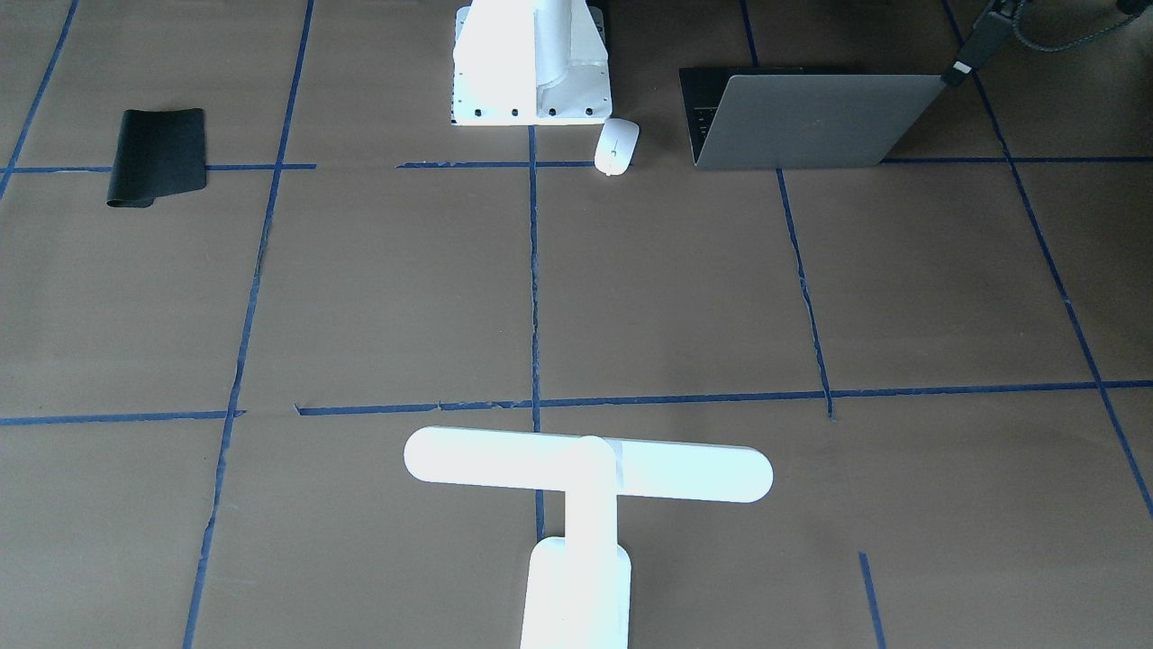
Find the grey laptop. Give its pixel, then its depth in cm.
(745, 117), 87.7 cm
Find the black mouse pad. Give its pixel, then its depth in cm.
(158, 153), 97.5 cm
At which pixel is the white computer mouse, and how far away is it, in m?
(616, 143), 0.992 m
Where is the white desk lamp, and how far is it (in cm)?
(579, 586), 42.3 cm
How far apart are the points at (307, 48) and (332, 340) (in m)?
0.559
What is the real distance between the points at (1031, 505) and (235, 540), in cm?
100.7
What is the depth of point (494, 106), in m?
1.023
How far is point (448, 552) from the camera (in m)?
0.755
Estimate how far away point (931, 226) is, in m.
0.984
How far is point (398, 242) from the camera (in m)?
0.927
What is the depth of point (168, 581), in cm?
72.5
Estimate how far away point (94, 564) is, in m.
0.735
